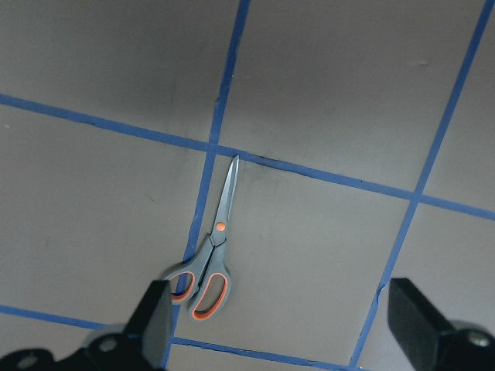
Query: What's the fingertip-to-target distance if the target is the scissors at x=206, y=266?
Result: approximately 256 mm
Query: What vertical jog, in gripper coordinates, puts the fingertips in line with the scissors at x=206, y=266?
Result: 59 mm down
